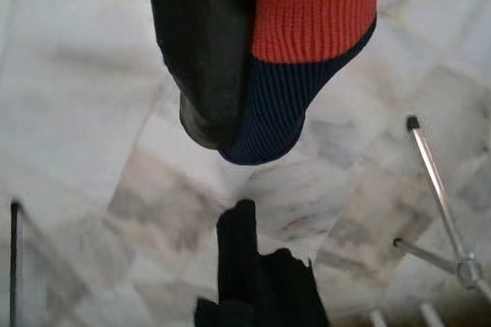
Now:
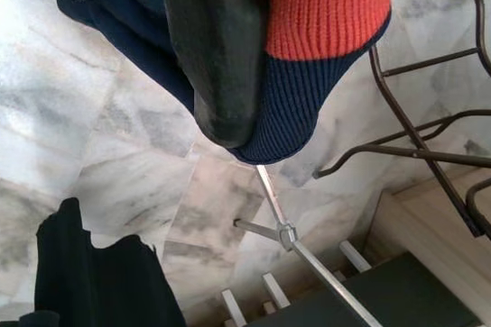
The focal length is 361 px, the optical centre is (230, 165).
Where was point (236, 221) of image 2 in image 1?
[396, 240]
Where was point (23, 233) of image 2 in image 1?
[196, 224]
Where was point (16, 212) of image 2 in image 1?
[193, 205]
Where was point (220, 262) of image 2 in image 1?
[372, 280]
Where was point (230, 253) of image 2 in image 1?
[385, 273]
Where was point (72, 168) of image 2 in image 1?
[243, 172]
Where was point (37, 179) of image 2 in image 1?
[213, 178]
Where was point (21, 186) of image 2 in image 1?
[199, 184]
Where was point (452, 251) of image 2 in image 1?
out of view
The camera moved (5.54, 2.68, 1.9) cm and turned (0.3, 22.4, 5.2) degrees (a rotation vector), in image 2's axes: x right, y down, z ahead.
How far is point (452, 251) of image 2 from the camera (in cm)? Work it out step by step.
Match in image 1: out of view, so can't triangulate
Depth by eye ≈ 116.4 cm
